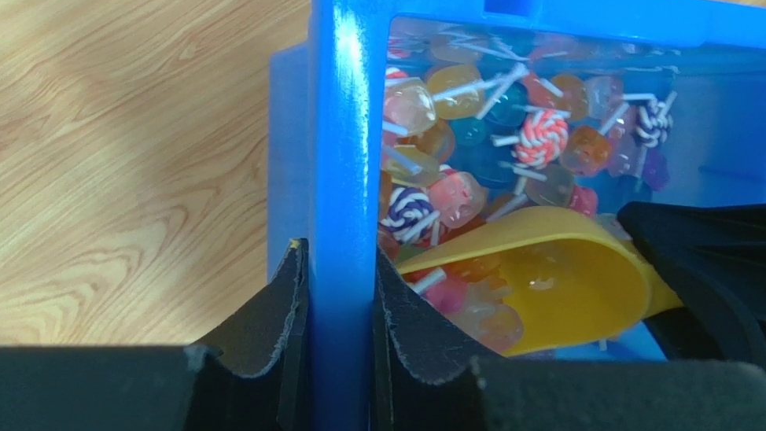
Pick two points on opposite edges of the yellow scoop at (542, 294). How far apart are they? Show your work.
Actual span ≈ 6.0 cm
Opposite edges: (507, 215), (565, 345)
Apparent span = √((565 - 507)² + (345 - 215)²) = 142 px
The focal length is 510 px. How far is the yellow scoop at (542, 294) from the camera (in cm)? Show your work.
Depth = focal length · actual span / apparent span = 510 · 6.0 / 142 = 21.5 cm
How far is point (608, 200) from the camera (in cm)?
23.8
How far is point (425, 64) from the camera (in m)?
0.20
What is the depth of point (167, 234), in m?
0.25
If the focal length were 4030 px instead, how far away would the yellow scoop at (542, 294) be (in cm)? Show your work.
Depth = focal length · actual span / apparent span = 4030 · 6.0 / 142 = 170.3 cm
